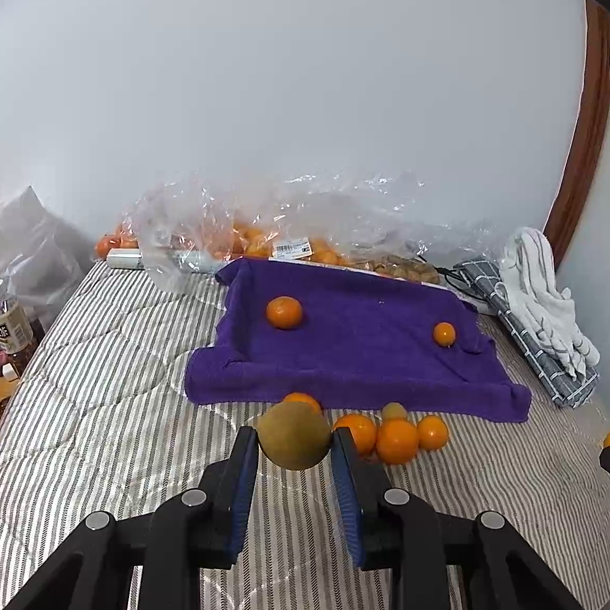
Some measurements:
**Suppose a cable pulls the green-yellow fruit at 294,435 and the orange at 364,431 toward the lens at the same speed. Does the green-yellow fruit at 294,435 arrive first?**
yes

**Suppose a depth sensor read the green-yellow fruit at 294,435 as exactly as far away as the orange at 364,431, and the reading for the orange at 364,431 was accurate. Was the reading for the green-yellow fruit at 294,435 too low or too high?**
too high

